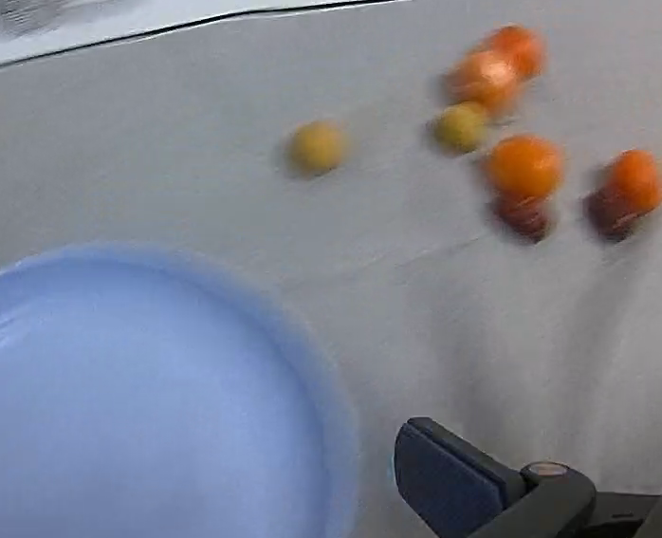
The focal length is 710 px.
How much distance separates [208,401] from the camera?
28.8 cm

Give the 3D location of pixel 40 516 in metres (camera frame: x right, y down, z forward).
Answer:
(-0.111, 0.100, 0.251)

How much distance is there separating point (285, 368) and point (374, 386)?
1.60 inches

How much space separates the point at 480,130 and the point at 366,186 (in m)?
0.077

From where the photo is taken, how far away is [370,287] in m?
0.335

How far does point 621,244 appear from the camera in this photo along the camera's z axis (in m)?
0.362

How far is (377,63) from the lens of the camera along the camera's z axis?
1.412 ft

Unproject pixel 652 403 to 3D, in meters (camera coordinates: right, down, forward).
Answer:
(0.155, 0.062, 0.306)

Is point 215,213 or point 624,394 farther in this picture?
point 215,213

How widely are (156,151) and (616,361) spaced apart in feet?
0.866

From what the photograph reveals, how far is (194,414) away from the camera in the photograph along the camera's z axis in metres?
0.285

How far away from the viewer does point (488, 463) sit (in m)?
0.115

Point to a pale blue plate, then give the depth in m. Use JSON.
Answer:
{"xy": [115, 378], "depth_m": 0.289}

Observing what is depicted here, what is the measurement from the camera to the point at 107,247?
305 millimetres

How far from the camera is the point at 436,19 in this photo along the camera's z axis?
460 millimetres

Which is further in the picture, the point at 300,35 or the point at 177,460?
the point at 300,35

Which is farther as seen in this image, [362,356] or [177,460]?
[362,356]

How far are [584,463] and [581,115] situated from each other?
0.742ft
